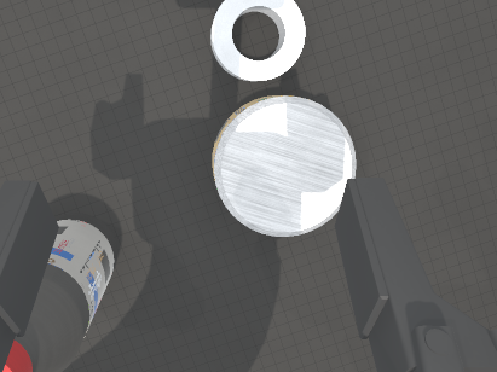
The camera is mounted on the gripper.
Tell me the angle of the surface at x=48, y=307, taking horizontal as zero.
62 deg.

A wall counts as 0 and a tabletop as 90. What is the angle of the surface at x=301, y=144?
90 deg.

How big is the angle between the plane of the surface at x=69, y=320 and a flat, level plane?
62 deg.

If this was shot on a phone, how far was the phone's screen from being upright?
75 deg.

